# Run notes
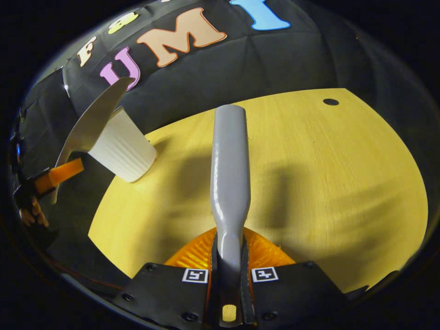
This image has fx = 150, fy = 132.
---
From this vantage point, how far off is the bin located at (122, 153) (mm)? approx. 310 millimeters
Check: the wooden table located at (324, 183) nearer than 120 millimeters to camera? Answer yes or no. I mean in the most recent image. no
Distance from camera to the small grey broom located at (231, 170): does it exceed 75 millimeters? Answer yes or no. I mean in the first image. yes
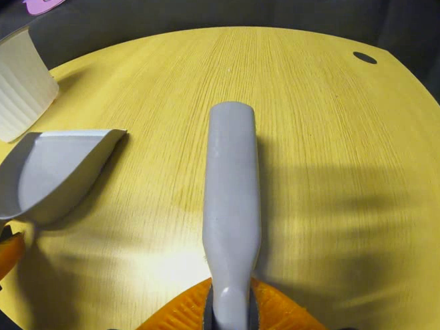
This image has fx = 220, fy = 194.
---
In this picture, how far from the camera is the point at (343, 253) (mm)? approx. 141 millimeters
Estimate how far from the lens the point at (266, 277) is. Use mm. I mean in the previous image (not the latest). approx. 53 millimeters
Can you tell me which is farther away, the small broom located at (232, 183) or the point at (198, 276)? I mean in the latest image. the point at (198, 276)
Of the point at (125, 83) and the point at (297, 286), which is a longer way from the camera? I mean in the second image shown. the point at (125, 83)
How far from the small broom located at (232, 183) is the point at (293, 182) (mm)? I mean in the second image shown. approx. 86 millimeters
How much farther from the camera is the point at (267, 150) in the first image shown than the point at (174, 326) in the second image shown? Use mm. 186 millimeters
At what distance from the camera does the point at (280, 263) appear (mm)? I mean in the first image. approx. 71 millimeters
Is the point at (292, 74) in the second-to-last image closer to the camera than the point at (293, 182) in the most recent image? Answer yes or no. no
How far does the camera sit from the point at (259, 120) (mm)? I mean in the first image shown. approx. 336 millimeters
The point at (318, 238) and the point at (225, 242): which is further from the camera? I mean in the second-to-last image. the point at (318, 238)
